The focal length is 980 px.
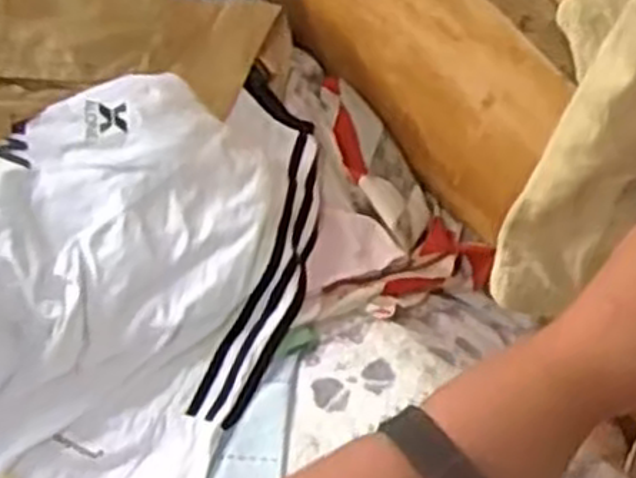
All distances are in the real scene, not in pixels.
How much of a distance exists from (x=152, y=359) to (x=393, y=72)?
0.365 metres

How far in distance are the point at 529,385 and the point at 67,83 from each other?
528mm

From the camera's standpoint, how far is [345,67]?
101.1cm

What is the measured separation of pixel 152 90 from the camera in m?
0.839

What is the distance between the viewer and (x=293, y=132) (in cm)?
90.9

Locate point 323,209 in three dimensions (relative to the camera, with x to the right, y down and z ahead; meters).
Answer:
(0.004, -0.026, 0.891)

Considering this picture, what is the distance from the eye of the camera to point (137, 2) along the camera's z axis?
0.866 metres

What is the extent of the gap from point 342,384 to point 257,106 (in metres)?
0.279

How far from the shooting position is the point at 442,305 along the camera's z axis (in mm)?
897

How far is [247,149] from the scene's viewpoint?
2.807ft

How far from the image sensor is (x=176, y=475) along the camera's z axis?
2.445 ft

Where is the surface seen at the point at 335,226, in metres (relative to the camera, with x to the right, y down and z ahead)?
(0.014, -0.011, 0.882)

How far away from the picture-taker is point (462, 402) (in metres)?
0.448

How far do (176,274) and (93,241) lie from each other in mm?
71

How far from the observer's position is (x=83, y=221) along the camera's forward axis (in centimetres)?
77.8

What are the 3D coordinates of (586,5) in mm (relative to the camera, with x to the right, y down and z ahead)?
(159, -139, 597)
